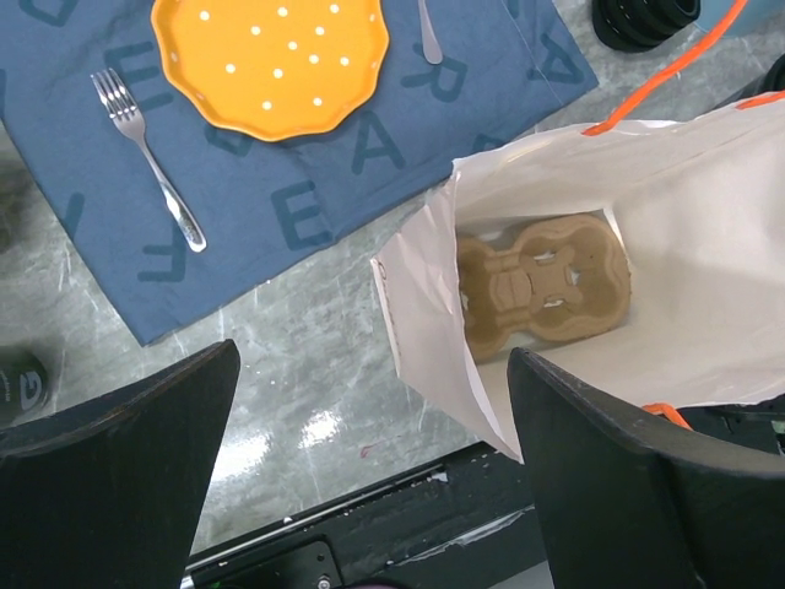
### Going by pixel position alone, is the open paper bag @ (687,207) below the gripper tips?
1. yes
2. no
2.

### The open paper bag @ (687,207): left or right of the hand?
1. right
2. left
1.

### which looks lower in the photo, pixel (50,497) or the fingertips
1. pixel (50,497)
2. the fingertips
1.

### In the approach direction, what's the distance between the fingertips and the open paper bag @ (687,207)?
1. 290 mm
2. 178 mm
2.

